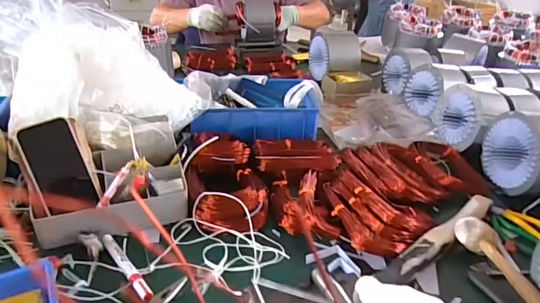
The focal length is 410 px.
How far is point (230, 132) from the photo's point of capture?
2.943 feet

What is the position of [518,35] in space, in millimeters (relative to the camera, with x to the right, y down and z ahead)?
(899, -422, 1485)

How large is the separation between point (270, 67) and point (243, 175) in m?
0.738

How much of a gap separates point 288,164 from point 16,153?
0.433 metres

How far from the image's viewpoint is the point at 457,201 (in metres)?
0.733

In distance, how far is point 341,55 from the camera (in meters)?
1.216

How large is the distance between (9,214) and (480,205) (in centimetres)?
76.4

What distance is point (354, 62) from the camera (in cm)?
122.8

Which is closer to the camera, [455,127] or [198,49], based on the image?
[455,127]

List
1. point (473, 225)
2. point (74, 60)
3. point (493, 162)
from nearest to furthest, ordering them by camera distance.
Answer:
1. point (473, 225)
2. point (74, 60)
3. point (493, 162)

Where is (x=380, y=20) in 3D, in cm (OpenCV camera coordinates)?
(60.1, -71.6, 223.3)

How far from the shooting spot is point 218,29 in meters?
1.506

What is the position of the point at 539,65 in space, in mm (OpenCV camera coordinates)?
(812, -258, 1236)

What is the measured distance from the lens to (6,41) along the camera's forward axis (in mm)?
717

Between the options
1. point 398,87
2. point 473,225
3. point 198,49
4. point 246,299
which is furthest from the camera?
point 198,49

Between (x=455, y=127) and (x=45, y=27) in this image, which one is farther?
(x=455, y=127)

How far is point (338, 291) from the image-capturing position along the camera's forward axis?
487 millimetres

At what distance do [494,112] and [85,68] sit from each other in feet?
2.602

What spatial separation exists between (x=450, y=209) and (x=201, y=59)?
3.010 feet

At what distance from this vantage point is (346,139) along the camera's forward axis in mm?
868

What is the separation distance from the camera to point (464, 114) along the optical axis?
89.0cm

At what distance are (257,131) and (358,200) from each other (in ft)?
1.083

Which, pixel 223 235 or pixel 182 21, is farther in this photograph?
pixel 182 21
